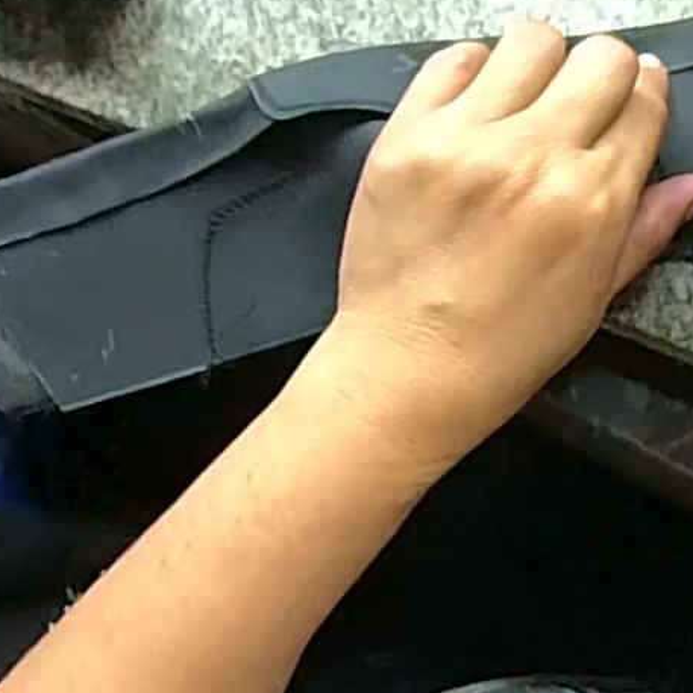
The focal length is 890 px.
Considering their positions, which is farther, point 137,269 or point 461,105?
point 137,269

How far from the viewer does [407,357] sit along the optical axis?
250 millimetres

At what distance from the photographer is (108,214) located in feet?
1.002

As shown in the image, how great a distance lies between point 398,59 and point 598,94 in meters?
0.074

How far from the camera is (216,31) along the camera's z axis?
0.312 metres

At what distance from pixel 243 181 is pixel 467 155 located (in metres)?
0.091

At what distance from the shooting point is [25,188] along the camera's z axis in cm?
30.2

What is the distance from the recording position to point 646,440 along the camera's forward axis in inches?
11.62

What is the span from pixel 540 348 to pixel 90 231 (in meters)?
0.157

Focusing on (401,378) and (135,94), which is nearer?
(401,378)

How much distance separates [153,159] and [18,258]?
2.16 inches

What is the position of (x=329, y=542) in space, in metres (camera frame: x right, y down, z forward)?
(-0.004, 0.054, 0.254)

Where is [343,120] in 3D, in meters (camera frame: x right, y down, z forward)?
(-0.001, -0.073, 0.285)

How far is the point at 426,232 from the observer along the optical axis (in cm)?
24.7

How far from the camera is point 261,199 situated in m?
0.300

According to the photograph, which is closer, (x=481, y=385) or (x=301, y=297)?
(x=481, y=385)

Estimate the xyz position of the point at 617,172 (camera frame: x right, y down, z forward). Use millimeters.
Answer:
(75, -48, 240)

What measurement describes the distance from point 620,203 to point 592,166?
0.013 m

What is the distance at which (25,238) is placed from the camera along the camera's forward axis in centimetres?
30.3

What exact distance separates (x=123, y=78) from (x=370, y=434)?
6.20 inches

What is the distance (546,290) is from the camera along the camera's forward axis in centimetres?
24.1
